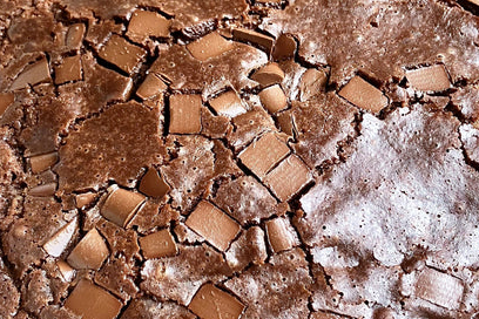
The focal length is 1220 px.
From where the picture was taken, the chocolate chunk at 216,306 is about 0.395 meters away.
